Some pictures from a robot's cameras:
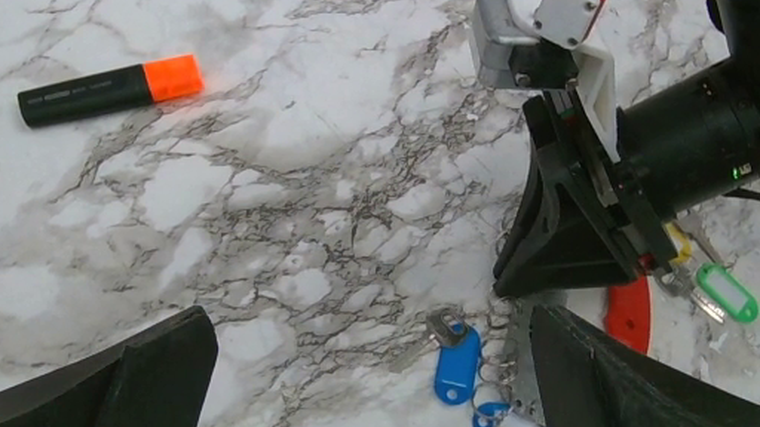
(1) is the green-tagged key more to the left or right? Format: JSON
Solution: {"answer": "right"}
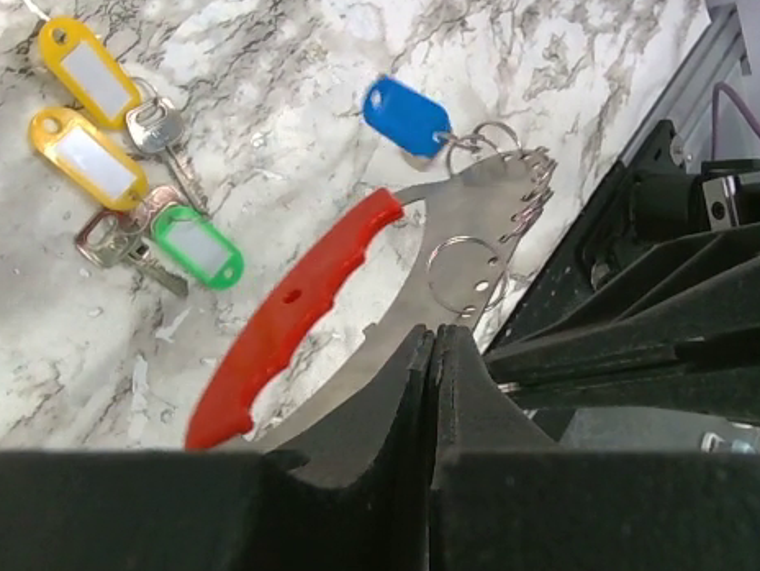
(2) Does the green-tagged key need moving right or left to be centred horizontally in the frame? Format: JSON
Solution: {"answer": "right"}
